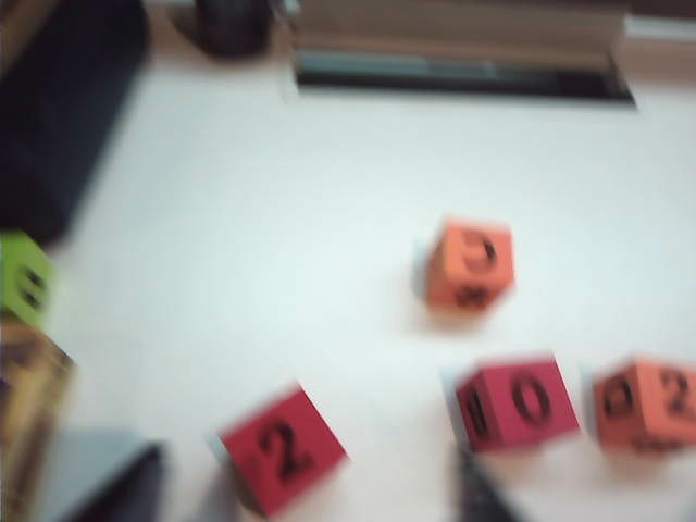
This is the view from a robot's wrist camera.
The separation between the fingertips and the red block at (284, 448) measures 18.2 cm.
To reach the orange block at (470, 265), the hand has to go right.
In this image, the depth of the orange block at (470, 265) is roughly 34.4 cm.
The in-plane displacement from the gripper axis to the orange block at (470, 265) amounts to 8.6 cm to the right and 8.9 cm down.
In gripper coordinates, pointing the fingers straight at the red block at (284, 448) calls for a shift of 3.1 cm to the left and 13.5 cm down.
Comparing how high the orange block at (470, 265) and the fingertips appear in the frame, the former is higher.
